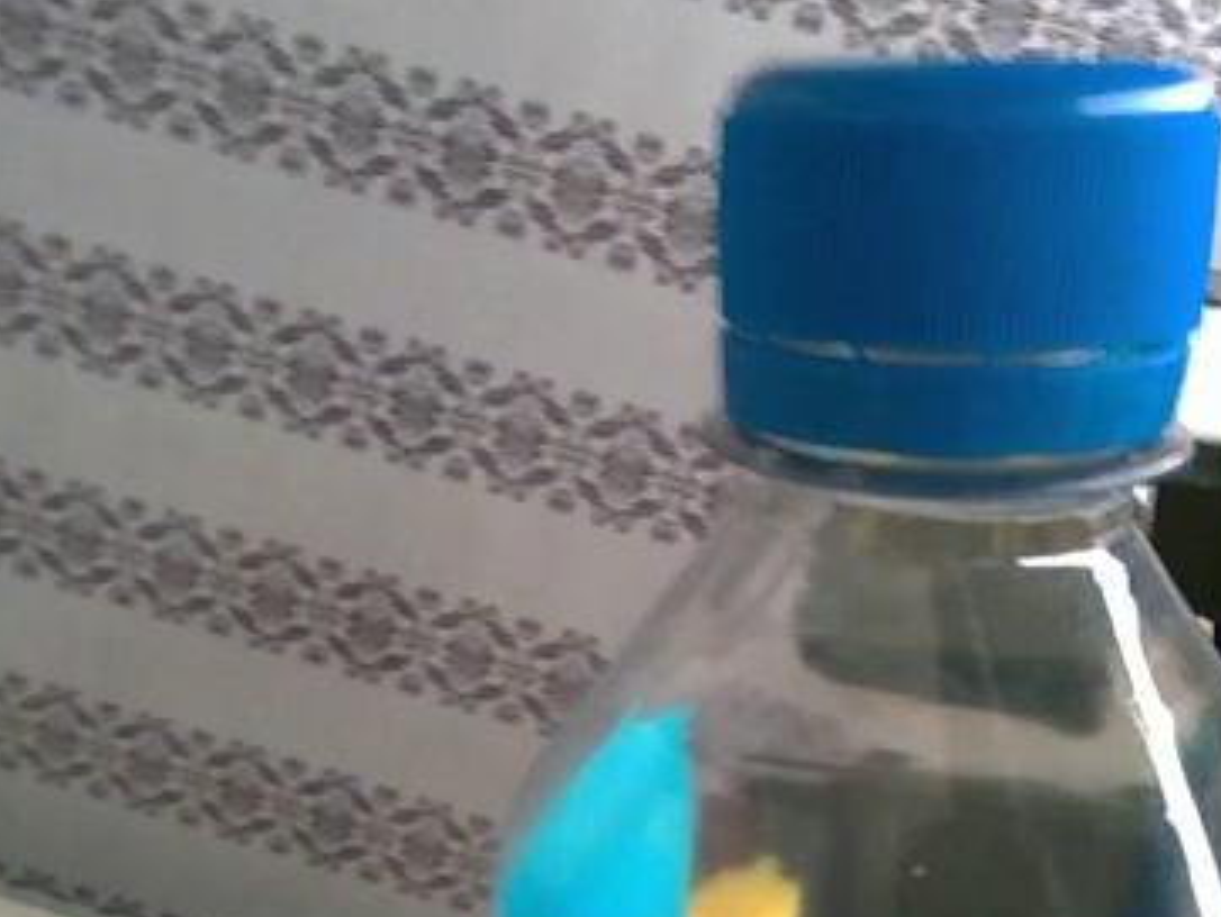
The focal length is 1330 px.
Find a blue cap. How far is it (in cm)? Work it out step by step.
Position in the image: (969, 261)
Edges: (716, 274), (1209, 274)
Size in the image = 1209 - 716 = 493 px
Actual size ≈ 2.7 cm
Distance = focal length * actual size / size in the image = 1330 * 2.7 / 493 = 7.3 cm
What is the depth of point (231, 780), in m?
0.810
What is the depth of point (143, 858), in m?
0.835
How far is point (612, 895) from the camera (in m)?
0.073
